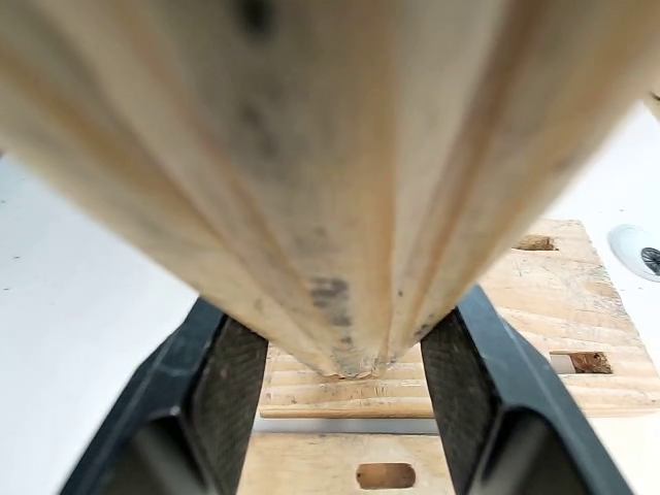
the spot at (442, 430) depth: 7.2 cm
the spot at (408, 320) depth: 7.0 cm
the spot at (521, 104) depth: 3.8 cm
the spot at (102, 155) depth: 4.0 cm
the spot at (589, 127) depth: 4.2 cm
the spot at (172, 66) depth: 3.4 cm
